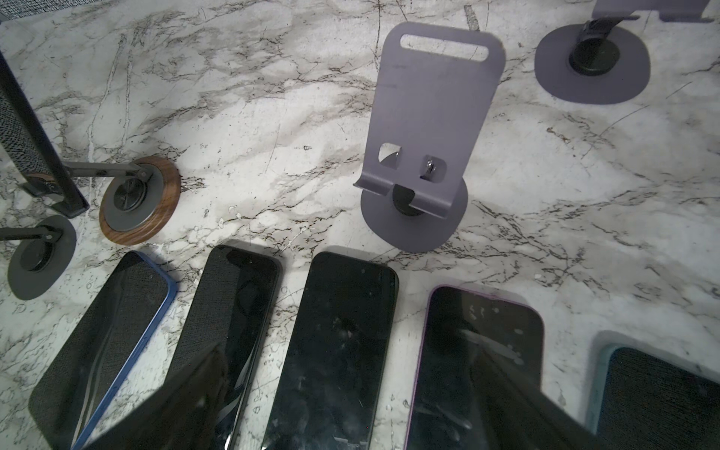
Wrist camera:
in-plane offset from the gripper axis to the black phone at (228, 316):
Left: 10.3 cm and down: 7.3 cm
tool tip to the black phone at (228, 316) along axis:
9.1 cm
